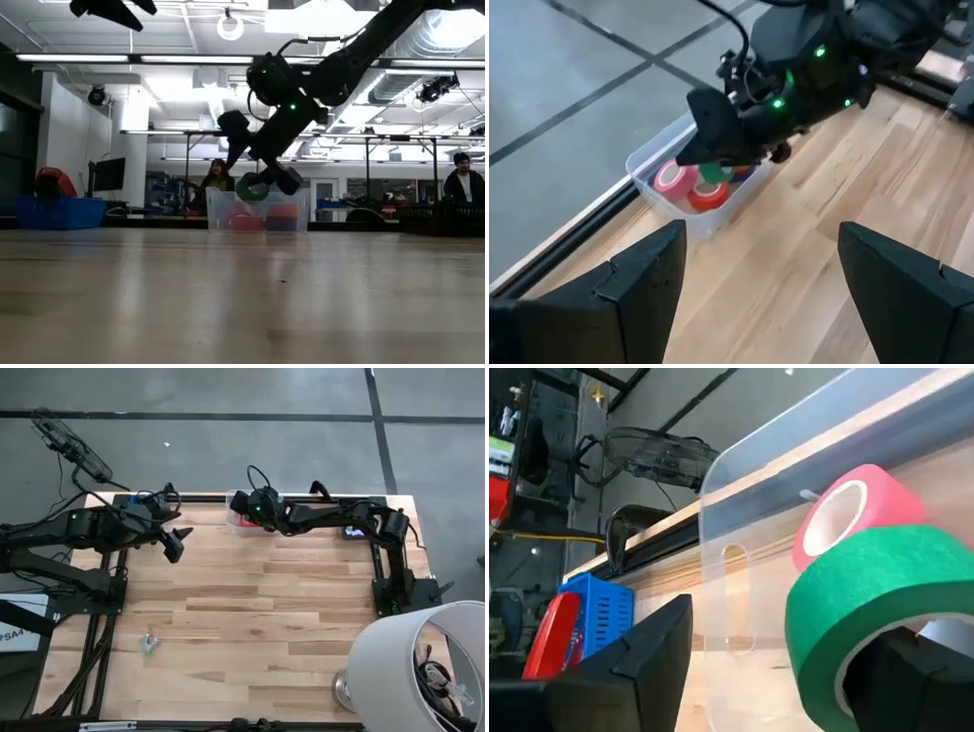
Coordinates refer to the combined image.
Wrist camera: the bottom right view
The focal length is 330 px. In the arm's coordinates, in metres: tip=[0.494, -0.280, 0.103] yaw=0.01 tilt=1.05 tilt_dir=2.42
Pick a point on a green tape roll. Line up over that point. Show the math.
Green tape roll: pixel (907, 611)
Going straight down, the gripper lands at: (901, 617)
Offset right in the image ≈ 0.047 m
Offset up in the image ≈ -0.004 m
Image right, in the arm's axes = (cos(yaw), sin(yaw)) = (cos(0.01), sin(0.01)) = (1.000, 0.010)
Image up, in the arm's axes = (-sin(yaw), cos(yaw)) = (-0.010, 1.000)
Move = offset right × image right + offset up × image up = 0.047 × (1.000, 0.010) + (-0.004) × (-0.010, 1.000) = (0.047, -0.004) m
Goal = tip + move = (0.494, -0.280) + (0.047, -0.004) = (0.541, -0.284) m
Length of the move = √(0.047² + (-0.004)²) = 0.047 m
Lined up before moving (within 0.02 m)? 0.047 ≥ 0.02, so no
